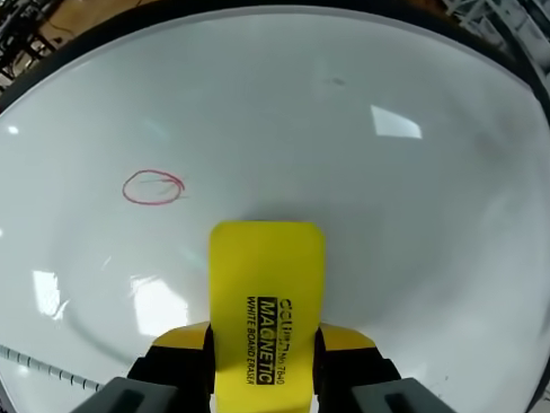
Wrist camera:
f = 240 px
### Estimate the distance from the camera to the spot at pixel <349, 226>. Answer in a sentence.
From the lens, the spot at pixel <349, 226> is about 4.9 inches away.

### Tell me how far into the scene the spot at pixel <325, 44> sits, measured from the camera. Answer in a sentence.
The image puts the spot at pixel <325, 44> at a depth of 5.6 inches.

### Which of the spot at pixel <224, 304> or the spot at pixel <356, 96> is the shorter distance from the camera? Answer in a sentence.
Between the spot at pixel <224, 304> and the spot at pixel <356, 96>, the lens is nearest to the spot at pixel <224, 304>.

